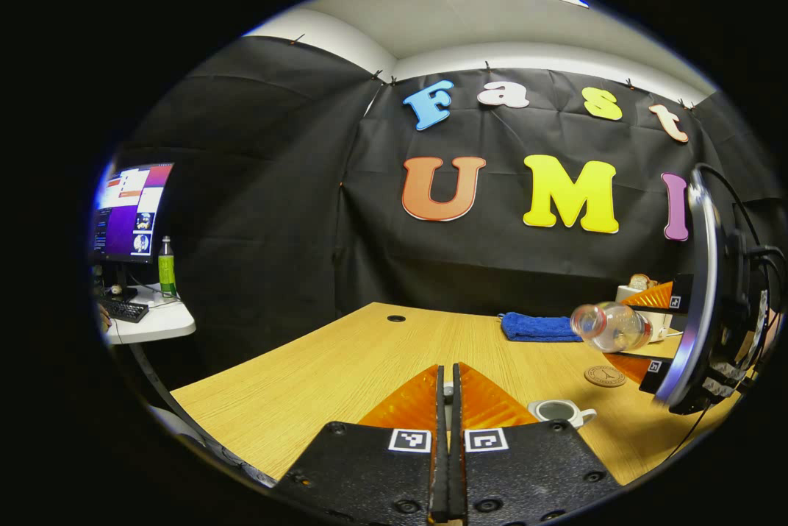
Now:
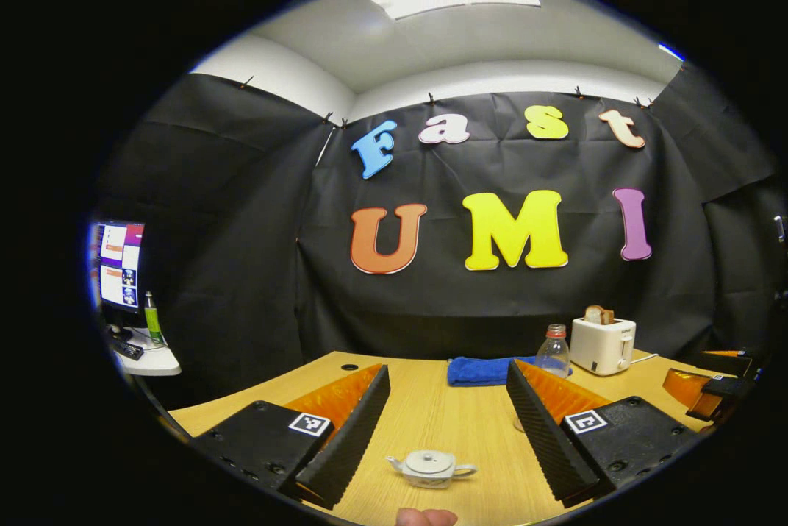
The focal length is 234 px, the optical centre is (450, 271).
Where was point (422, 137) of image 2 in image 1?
[480, 98]
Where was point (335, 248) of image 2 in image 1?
[385, 193]
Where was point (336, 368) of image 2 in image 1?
[380, 319]
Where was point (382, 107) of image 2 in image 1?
[433, 70]
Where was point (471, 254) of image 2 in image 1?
[530, 209]
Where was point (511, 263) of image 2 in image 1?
[568, 223]
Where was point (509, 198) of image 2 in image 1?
[569, 164]
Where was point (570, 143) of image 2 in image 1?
[623, 125]
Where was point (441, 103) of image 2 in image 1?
[498, 71]
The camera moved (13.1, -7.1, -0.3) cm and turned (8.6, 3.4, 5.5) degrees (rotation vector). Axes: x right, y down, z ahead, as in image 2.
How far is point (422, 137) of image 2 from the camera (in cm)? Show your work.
Same point in image 1: (480, 98)
Lens distortion: too large to triangulate
Depth by eye ~ 87.4 cm
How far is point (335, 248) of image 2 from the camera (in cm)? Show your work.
Same point in image 1: (385, 193)
Lens distortion: too large to triangulate
Depth by eye ~ 84.0 cm
